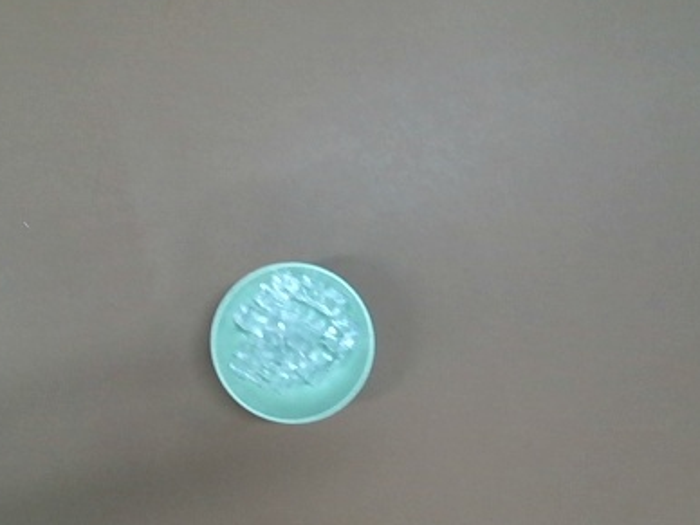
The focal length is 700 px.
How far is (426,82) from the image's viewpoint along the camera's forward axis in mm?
627

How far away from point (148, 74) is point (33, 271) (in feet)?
0.65

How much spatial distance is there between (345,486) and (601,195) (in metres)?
0.36

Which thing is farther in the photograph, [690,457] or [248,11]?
[690,457]

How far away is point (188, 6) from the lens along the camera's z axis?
0.61 metres

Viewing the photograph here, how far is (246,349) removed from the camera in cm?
59.7

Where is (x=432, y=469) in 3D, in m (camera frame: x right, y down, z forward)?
(0.077, 0.195, 0.641)

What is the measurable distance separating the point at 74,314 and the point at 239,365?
15.6 centimetres

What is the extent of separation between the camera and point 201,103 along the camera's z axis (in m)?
0.62

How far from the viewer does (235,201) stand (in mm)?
622

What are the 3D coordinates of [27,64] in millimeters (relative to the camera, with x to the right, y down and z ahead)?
(-273, -167, 607)

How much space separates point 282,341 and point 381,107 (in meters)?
0.22

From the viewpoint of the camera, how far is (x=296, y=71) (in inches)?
24.43

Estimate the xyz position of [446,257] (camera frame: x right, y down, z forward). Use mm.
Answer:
(87, -4, 634)

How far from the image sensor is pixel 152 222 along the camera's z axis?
2.027ft

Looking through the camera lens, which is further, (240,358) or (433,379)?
(433,379)

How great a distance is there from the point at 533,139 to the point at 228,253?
29.0 centimetres

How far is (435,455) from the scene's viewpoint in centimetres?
64.0

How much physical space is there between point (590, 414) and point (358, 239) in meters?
0.28

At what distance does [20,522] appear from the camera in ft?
2.03
